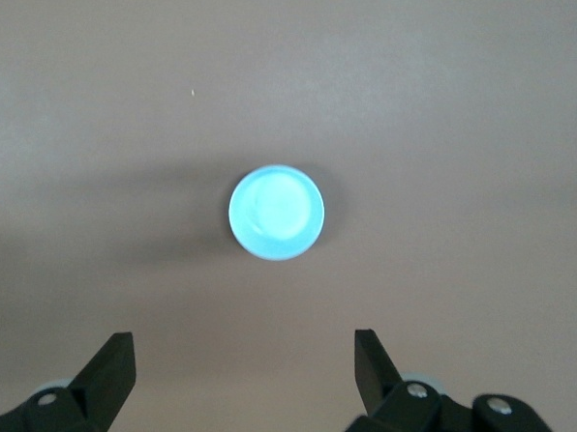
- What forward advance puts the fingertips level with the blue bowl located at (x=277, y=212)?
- The approach depth from the fingertips to the blue bowl located at (x=277, y=212) is about 34.4 centimeters.
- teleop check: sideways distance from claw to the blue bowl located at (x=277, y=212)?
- The lateral move that lines the hand up with the blue bowl located at (x=277, y=212) is 2.4 centimeters right.
